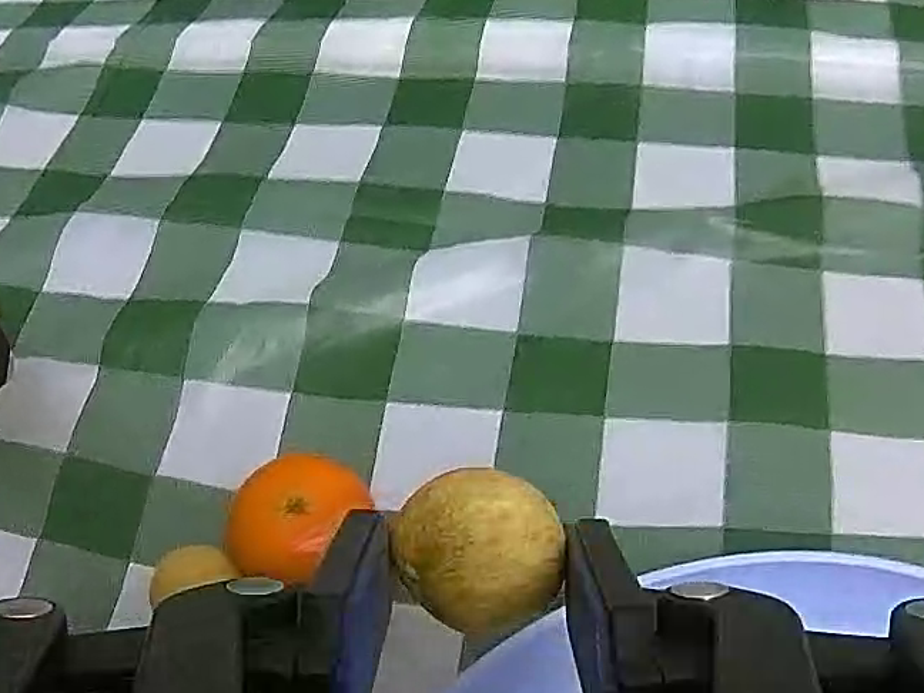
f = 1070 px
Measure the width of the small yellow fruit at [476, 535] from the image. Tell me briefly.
I'd put it at 22 mm.

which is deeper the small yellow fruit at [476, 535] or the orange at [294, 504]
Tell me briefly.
The orange, it's more distant.

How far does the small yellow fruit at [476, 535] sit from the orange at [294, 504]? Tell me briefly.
Close to 124 mm.

